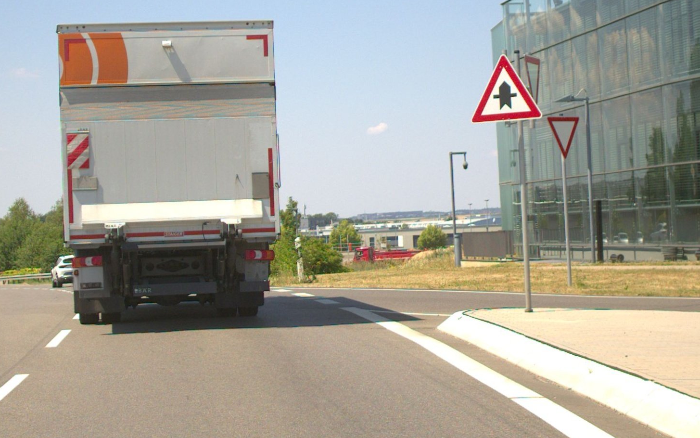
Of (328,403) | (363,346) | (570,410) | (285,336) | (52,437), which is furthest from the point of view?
(285,336)

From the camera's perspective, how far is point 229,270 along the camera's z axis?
1946cm

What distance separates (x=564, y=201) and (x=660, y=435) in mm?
48402

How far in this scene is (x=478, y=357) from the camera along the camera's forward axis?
15312 mm

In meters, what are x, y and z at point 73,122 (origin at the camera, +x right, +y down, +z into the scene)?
(-3.11, -1.08, 18.50)

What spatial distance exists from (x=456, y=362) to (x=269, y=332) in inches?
183

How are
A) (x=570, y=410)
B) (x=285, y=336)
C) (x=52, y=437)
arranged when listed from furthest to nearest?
(x=285, y=336) > (x=570, y=410) > (x=52, y=437)

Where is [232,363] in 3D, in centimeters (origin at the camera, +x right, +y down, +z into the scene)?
(-109, 133, 1534)

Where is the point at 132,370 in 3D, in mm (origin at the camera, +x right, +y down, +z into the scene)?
(-1992, 1381, 15081)

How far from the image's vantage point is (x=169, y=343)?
1814 centimetres

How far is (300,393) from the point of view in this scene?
1268 centimetres

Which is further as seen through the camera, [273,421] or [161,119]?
[161,119]

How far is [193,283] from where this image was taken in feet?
63.8

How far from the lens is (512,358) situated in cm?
1496

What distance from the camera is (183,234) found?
18.8 meters

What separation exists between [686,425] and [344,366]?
5308 millimetres

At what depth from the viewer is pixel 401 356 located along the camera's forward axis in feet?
51.4

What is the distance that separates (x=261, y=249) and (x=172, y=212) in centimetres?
171

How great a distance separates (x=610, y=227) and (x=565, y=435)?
115 feet

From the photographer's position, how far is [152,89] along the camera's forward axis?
18743 millimetres

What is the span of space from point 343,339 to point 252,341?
38.9 inches

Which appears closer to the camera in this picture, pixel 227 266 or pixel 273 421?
pixel 273 421

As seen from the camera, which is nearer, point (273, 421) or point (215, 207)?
point (273, 421)
